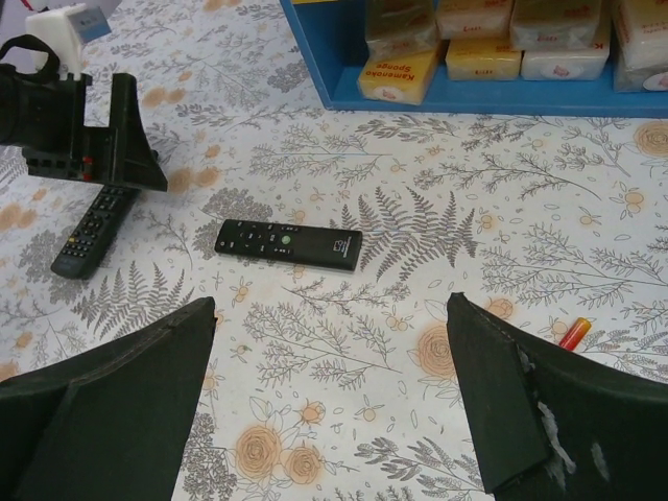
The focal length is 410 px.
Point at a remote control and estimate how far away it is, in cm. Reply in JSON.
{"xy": [326, 247], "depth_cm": 38.0}
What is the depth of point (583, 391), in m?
0.069
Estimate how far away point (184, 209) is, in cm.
47.5
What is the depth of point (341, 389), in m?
0.335
